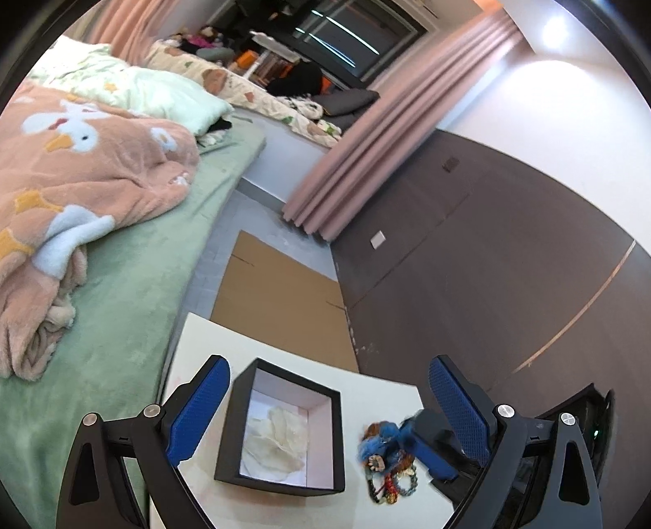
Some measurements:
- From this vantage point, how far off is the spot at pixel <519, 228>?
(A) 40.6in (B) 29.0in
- B
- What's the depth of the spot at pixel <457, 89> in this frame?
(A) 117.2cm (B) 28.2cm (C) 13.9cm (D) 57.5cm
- A
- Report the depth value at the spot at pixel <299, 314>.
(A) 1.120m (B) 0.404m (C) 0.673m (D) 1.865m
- A
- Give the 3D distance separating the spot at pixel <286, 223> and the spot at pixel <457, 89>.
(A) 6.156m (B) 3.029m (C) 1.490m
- C
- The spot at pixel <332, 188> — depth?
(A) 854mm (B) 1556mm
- B
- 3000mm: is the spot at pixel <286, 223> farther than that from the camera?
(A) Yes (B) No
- B
